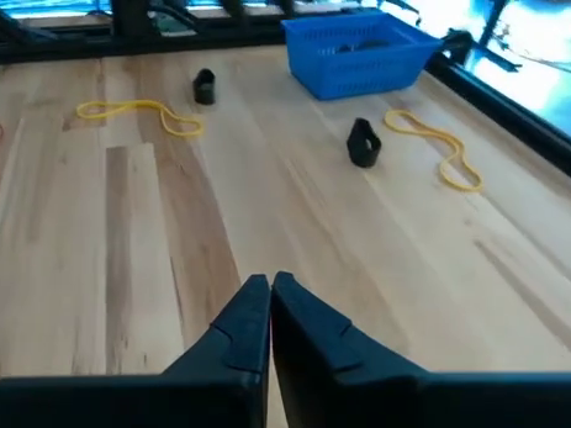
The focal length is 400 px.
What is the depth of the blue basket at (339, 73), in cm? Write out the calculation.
Actual size ≈ 16.6 cm
Opposite edges: (288, 61), (438, 47)
Size in pixels = √((438 - 288)² + (61 - 47)²) = 151 px
Distance from the camera = focal length × actual size / size in pixels = 400 × 16.6 / 151 = 44.0 cm
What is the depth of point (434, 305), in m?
0.26
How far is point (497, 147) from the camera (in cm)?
39.2
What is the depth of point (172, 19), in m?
0.56
